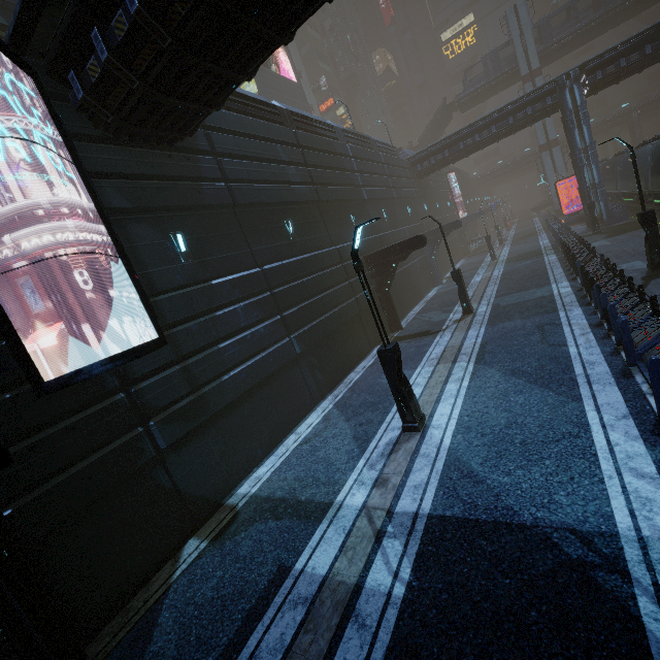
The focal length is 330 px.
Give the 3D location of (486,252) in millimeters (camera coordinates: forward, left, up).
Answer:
(40469, -19159, 9548)

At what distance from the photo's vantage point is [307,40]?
5947 centimetres

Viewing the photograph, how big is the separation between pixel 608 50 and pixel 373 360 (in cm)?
2865

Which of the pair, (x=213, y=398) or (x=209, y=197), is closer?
(x=213, y=398)

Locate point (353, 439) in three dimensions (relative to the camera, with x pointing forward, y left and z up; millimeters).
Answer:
(9875, -694, -3287)

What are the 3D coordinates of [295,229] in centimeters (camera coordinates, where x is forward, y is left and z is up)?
(1491, 156, 454)

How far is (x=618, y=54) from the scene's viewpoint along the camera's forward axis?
23203 mm

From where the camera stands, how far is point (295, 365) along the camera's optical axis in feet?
42.5

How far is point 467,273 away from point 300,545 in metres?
28.9

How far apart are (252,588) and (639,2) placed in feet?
211

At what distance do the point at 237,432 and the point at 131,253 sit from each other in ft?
19.4

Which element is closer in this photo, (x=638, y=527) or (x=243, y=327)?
(x=638, y=527)

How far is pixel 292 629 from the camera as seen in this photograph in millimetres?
5160

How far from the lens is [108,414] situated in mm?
7352

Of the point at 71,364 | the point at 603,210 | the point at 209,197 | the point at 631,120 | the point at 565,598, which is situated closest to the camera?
the point at 565,598

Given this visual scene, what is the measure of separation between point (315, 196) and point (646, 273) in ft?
48.8

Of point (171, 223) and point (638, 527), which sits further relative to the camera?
point (171, 223)

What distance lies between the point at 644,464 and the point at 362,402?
25.5 feet

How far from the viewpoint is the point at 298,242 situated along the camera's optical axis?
1488 cm

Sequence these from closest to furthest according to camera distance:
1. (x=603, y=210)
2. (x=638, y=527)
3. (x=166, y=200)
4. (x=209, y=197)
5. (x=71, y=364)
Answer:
(x=638, y=527)
(x=71, y=364)
(x=166, y=200)
(x=209, y=197)
(x=603, y=210)

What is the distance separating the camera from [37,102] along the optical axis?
7523 millimetres

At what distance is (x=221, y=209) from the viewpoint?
11578mm

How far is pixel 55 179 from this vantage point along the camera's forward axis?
748cm
